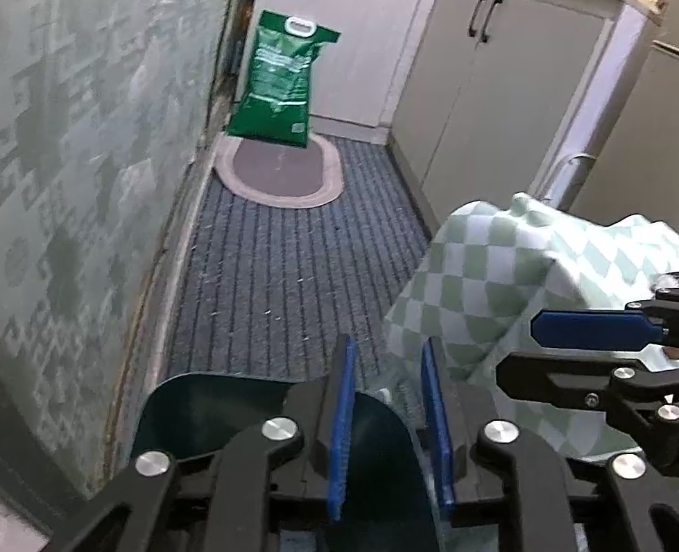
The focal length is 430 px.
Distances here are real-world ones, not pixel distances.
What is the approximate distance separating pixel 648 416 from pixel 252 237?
2.972 ft

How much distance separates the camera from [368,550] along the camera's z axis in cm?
37.8

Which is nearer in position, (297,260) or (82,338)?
(82,338)

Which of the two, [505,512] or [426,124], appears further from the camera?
[426,124]

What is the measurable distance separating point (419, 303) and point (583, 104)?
0.488m

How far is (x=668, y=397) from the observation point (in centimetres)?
9.2

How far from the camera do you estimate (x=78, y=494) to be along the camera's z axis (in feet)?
0.909

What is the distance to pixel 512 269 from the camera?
0.301m

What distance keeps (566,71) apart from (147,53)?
2.157 ft

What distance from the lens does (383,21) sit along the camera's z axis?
1234 millimetres

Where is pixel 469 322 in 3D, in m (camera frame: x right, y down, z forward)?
(0.106, 0.039, 0.340)

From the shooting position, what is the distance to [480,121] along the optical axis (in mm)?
888

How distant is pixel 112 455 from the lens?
0.384 meters

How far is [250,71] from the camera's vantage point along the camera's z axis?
1.233 m

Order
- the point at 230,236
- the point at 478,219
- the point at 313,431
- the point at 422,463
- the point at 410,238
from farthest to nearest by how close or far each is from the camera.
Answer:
the point at 410,238 → the point at 230,236 → the point at 478,219 → the point at 422,463 → the point at 313,431

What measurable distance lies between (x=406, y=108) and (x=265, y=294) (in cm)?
88.5

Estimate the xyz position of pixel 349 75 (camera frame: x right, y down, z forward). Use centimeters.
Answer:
(2.5, -68.9, 136.0)

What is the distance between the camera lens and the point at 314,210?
1.091m

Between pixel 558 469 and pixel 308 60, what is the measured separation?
1387 millimetres

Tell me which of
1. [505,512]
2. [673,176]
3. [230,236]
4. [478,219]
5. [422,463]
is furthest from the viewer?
[230,236]

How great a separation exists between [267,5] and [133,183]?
1.059 metres

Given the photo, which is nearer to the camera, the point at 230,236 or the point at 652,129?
the point at 652,129

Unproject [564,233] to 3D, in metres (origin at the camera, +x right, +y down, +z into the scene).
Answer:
(0.173, -0.031, 0.295)
